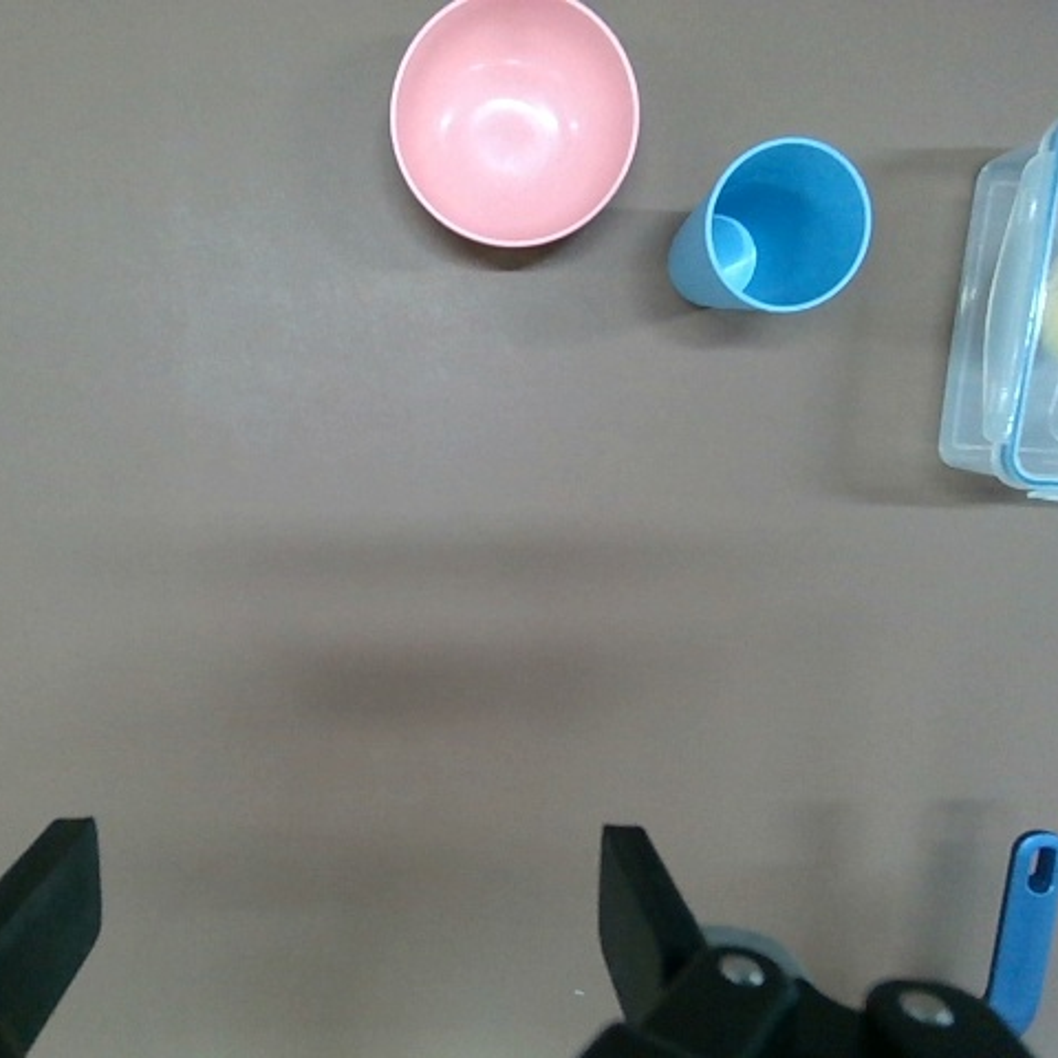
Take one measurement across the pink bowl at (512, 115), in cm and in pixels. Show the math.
True size: about 13.5 cm
Edges: (391, 123), (638, 123)
Size in pixels = 638 - 391 = 247 px
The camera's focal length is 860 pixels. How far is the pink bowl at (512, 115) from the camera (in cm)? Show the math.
Depth = focal length * true size / size in pixels = 860 * 13.5 / 247 = 47.0 cm
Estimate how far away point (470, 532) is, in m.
0.55
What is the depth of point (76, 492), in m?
0.54
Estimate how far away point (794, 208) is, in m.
0.47
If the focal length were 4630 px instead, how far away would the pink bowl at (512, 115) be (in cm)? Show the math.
Depth = focal length * true size / size in pixels = 4630 * 13.5 / 247 = 253.1 cm
